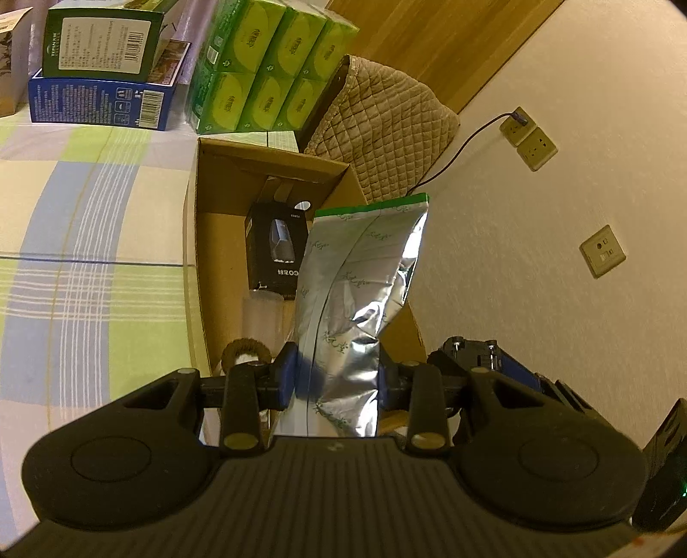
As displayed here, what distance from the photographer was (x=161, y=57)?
427mm

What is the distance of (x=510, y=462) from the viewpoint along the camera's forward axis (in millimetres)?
48

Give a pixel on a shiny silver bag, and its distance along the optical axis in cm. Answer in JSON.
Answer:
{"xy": [361, 275], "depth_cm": 14.2}

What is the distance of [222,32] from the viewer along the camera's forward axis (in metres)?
0.362

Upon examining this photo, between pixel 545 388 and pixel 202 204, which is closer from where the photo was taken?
pixel 545 388

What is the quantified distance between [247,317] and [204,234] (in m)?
0.131

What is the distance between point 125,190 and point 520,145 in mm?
848

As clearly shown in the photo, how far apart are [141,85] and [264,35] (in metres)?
0.209

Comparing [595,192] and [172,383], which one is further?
[595,192]

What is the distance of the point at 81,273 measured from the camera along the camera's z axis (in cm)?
29.8

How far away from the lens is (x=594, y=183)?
51.4 cm

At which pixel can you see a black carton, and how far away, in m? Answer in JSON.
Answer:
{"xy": [275, 245], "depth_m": 0.407}

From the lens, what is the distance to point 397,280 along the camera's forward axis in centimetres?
13.6

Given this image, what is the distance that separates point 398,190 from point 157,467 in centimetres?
98.3

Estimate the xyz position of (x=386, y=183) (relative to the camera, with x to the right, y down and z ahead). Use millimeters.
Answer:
(151, -266, 920)

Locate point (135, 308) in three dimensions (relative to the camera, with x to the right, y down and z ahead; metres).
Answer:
(-0.232, 0.042, 0.319)

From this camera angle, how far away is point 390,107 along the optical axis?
706mm

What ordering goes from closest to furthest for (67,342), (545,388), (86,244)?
(545,388)
(67,342)
(86,244)

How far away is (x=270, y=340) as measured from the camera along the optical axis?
369mm
